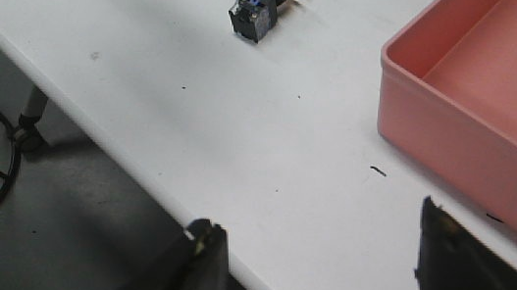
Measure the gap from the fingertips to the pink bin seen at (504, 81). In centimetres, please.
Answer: around 39.1 centimetres
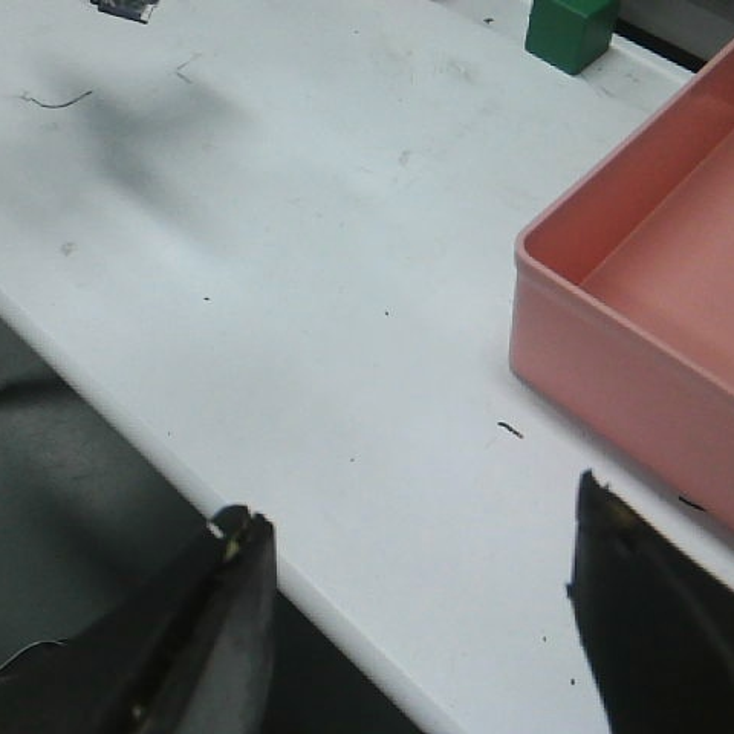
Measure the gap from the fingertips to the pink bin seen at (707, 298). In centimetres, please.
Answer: around 38.7 centimetres
